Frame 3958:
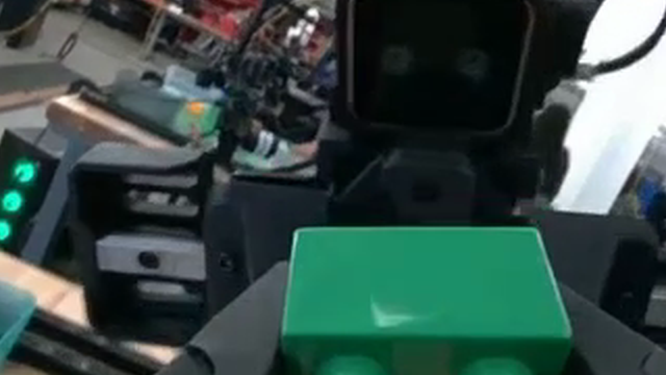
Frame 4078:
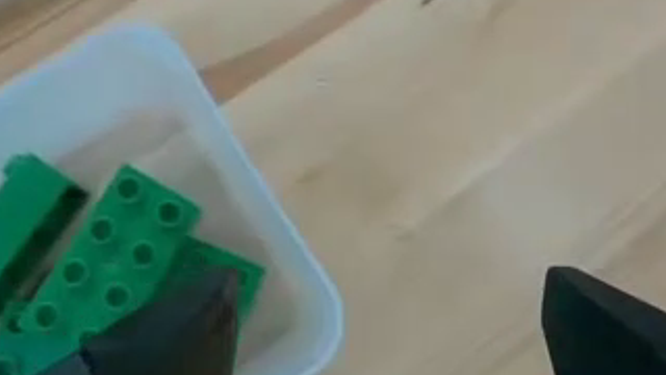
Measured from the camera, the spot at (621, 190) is 11.7 inches away.
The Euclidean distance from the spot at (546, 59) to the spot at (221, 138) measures 5.9 inches.
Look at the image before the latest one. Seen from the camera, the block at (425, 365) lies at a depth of 2.9 inches.
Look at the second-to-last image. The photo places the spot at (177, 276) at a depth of 7.4 inches.
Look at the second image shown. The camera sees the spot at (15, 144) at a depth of 9.8 inches.
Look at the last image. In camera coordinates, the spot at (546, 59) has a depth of 11.9 inches.
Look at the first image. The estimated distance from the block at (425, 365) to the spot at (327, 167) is 4.2 inches.
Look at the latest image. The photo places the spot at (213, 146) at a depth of 11.1 inches.
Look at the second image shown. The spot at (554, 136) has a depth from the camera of 11.7 inches.
